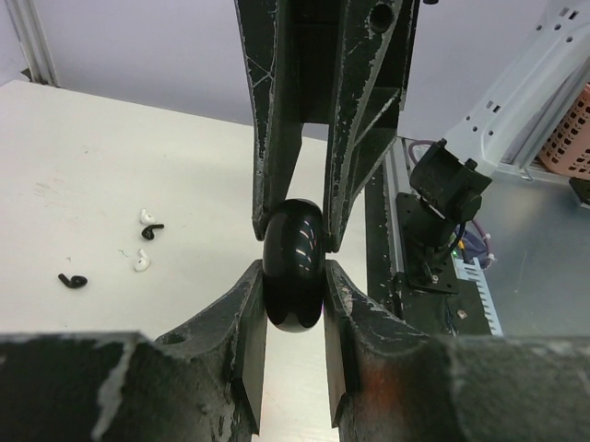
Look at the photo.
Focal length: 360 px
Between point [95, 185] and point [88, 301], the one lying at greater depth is point [95, 185].
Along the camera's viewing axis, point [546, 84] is 37.2 cm out.
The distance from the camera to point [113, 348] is 3.3 cm.
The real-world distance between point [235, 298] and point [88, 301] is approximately 36.0 cm.
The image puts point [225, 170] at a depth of 59.1 cm.
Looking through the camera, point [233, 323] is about 8.4 cm away.
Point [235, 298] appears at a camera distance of 10.1 cm.
